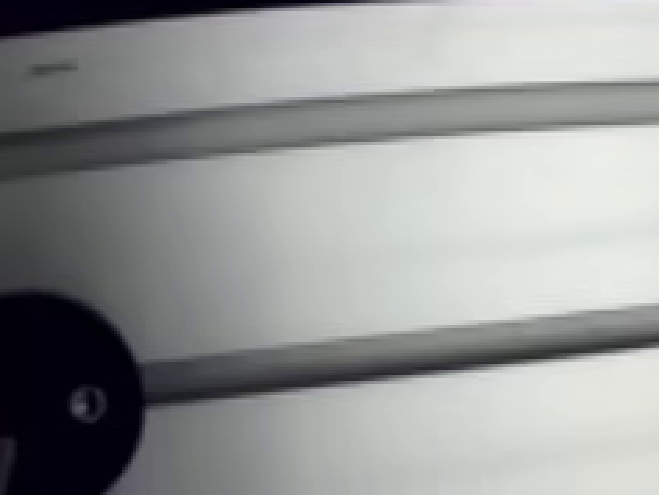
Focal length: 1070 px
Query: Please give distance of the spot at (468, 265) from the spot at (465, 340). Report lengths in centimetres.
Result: 1.8 cm.
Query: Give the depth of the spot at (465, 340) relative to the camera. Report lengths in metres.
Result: 0.233 m.
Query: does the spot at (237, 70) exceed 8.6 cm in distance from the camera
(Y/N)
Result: Y.
